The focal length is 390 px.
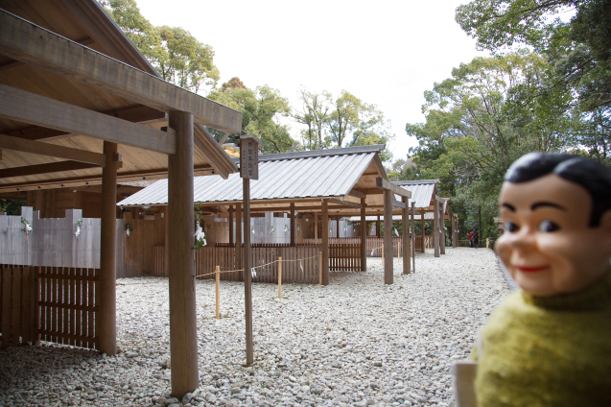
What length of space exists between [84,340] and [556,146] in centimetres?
2274

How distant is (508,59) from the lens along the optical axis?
24.4 m

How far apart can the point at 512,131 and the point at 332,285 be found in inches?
704

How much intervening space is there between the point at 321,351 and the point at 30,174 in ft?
17.0

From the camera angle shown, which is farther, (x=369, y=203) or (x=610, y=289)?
(x=369, y=203)

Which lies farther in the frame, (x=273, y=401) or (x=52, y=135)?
(x=52, y=135)

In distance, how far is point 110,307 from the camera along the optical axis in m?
4.90

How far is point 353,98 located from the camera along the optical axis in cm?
3338

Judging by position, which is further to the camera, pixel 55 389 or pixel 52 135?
pixel 52 135

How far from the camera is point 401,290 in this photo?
32.5 feet

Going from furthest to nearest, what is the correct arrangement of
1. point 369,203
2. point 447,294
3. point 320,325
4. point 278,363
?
1. point 369,203
2. point 447,294
3. point 320,325
4. point 278,363

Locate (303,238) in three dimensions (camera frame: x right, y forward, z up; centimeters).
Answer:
(-11, 2317, -207)

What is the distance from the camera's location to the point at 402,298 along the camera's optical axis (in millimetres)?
8867

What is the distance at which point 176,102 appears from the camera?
359cm

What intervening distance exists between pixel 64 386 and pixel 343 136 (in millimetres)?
31920

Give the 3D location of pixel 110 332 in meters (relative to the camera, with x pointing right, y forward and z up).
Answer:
(-2.45, 4.93, -1.63)

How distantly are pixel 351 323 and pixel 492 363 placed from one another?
5617 millimetres

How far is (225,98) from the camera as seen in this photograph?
82.2 ft

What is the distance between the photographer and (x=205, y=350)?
5164 mm

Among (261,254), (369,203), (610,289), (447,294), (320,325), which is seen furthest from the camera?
(369,203)

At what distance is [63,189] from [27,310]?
11.4 metres

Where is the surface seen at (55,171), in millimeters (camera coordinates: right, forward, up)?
(-3706, 5789, 476)

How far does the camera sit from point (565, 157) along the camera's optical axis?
112 cm
